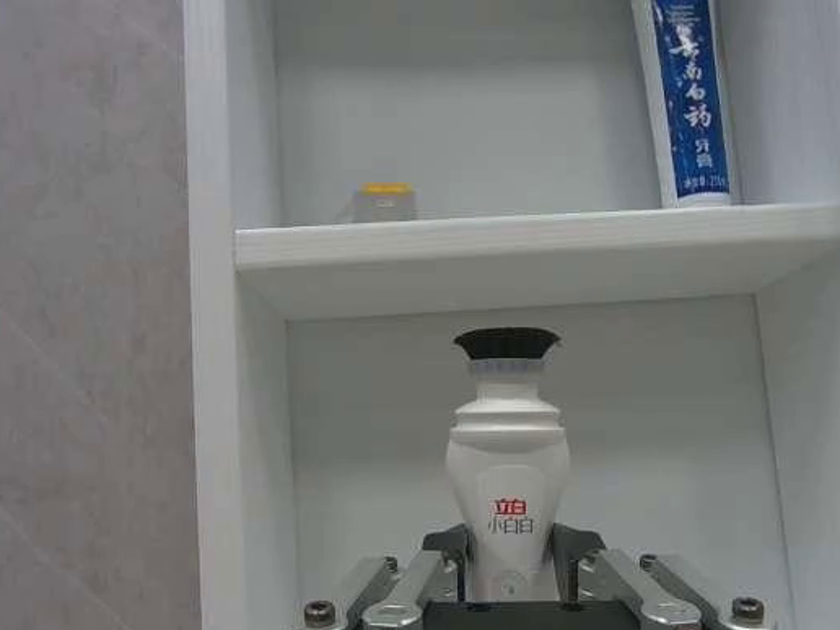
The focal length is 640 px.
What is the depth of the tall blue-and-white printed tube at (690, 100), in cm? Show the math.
Actual size ≈ 3.8 cm
Edge pixels: (648, 107), (725, 96)
Size in pixels = √((725 - 648)² + (107 - 96)²) = 78 px
Distance = focal length × actual size / size in pixels = 640 × 3.8 / 78 = 31.2 cm
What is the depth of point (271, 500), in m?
0.291
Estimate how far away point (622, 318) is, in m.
0.360
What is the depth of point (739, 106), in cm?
34.1
